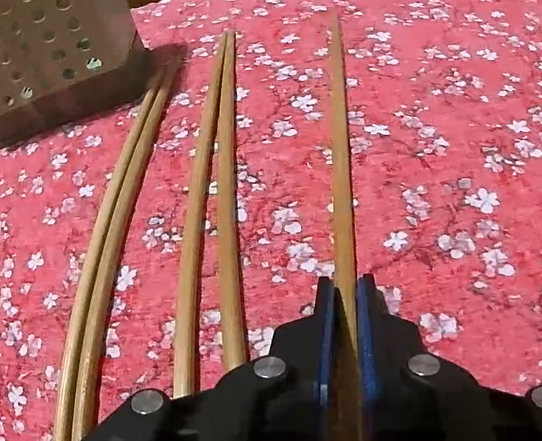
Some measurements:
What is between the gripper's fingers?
A thin wooden stick is between the gripper's fingers.
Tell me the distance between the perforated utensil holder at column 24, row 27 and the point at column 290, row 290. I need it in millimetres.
200
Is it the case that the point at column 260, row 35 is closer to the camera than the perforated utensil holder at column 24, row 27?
no
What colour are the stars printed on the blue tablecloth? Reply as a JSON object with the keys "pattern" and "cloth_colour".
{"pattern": "white flowers, not stars", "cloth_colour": "red or pinkish red, not blue"}
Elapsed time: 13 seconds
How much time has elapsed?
13 seconds have elapsed.
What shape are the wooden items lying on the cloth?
They are long, thin and straight, like slender rods.
